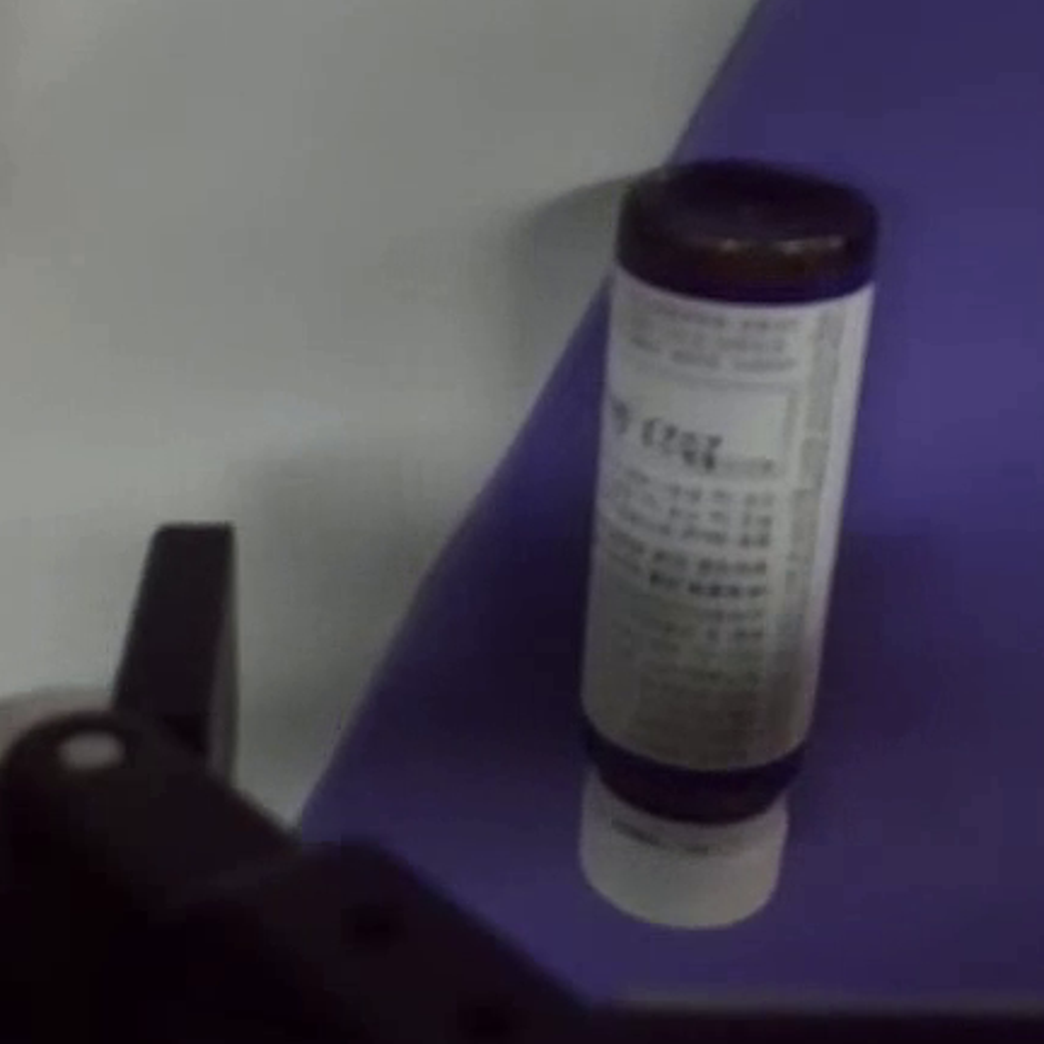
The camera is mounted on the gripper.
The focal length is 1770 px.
Seen from the camera, the bottle lies at a depth of 17 cm.
A ruler laid along the bottle would read about 8 cm.
